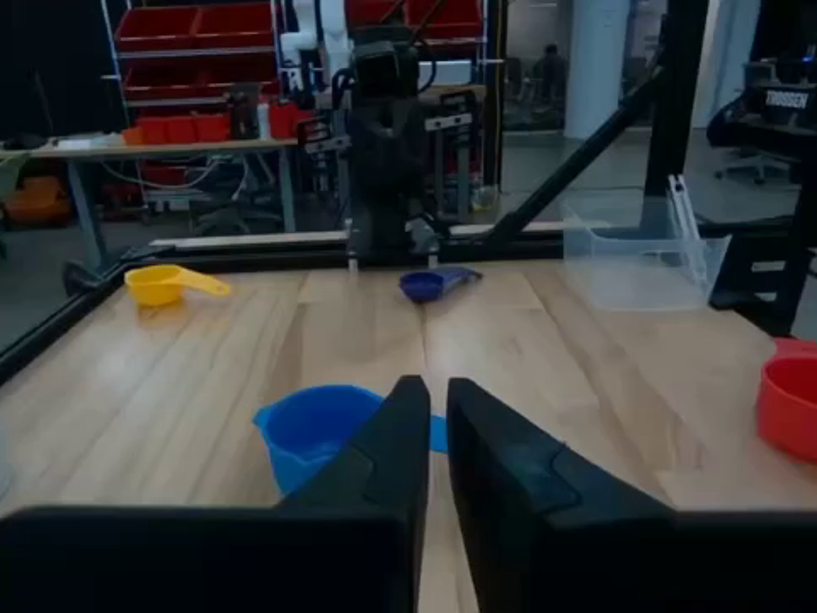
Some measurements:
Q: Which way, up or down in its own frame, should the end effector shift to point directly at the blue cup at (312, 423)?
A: down
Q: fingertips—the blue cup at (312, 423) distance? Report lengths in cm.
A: roughly 28.6 centimeters
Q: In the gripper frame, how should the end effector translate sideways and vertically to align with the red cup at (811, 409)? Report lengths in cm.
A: right: 25.5 centimeters, down: 12.3 centimeters
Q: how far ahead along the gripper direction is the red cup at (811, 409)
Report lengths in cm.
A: roughly 21.1 centimeters
